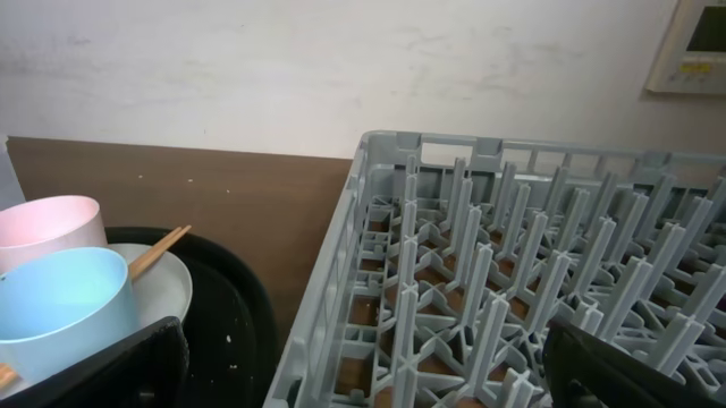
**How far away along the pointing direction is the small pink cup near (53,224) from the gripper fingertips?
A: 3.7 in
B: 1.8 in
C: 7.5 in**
C: 7.5 in

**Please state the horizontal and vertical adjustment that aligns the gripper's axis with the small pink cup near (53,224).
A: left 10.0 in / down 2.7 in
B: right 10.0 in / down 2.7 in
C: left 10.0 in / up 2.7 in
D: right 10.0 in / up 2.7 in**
A: left 10.0 in / down 2.7 in

